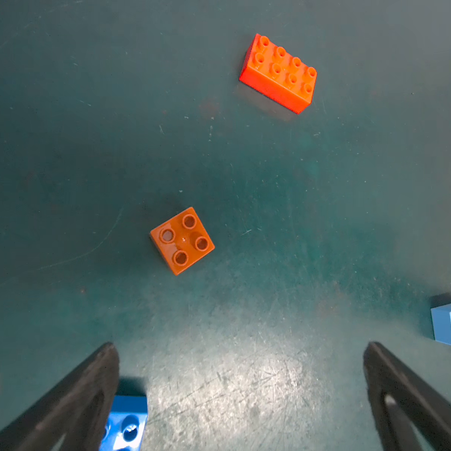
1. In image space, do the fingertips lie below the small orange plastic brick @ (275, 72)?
yes
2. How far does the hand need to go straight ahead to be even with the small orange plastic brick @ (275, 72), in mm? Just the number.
174
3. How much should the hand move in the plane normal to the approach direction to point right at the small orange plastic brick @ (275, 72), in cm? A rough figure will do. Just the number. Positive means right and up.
+3, +10
